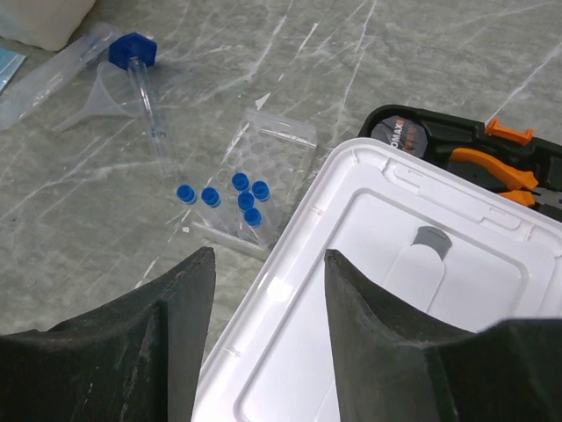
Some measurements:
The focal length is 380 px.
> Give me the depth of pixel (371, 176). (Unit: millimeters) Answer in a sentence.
Relative to the camera, pixel (371, 176) sits at a depth of 333 millimeters.
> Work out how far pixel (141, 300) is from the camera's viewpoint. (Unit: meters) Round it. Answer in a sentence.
Relative to the camera, pixel (141, 300) sits at a depth of 0.09 meters.
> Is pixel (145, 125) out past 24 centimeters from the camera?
yep
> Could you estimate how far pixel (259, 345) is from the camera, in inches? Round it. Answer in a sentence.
In this image, the depth of pixel (259, 345) is roughly 12 inches.
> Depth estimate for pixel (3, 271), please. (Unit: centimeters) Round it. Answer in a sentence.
From where the picture was taken, pixel (3, 271) is about 39 centimeters away.
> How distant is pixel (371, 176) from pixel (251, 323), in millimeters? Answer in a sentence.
Pixel (371, 176) lies at a distance from pixel (251, 323) of about 161 millimeters.
